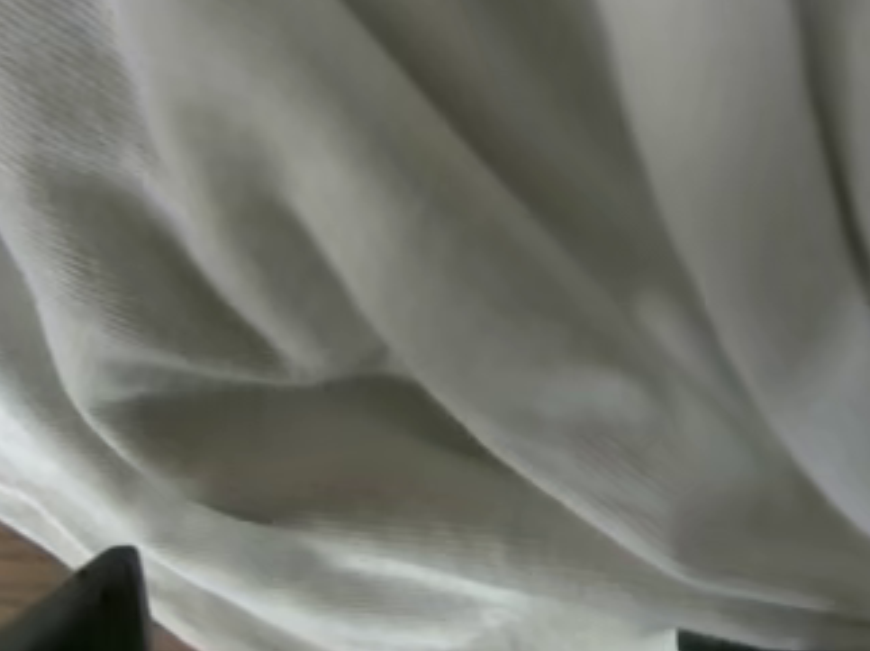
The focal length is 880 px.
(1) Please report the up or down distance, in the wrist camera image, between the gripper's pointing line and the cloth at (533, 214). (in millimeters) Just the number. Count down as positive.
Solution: -46
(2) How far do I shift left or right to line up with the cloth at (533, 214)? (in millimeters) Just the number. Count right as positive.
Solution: 8
